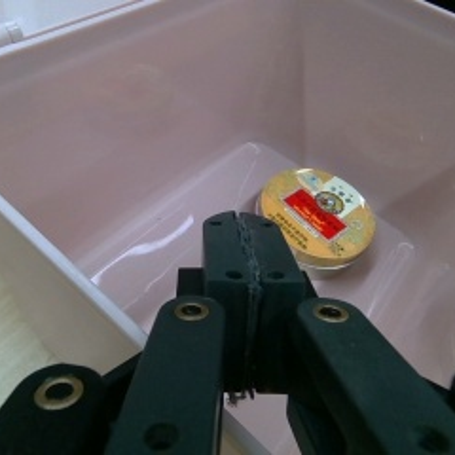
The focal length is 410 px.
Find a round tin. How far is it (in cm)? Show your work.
Pixel: (319, 209)
Edge pixels: (276, 174), (358, 256)
Apparent span = √((358 - 276)² + (256 - 174)²) = 116 px
Physical span ≈ 7.0 cm
Depth = focal length · physical span / apparent span = 410 · 7.0 / 116 = 24.7 cm
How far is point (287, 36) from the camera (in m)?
0.243
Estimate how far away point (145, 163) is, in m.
0.228
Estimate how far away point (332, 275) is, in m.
0.245
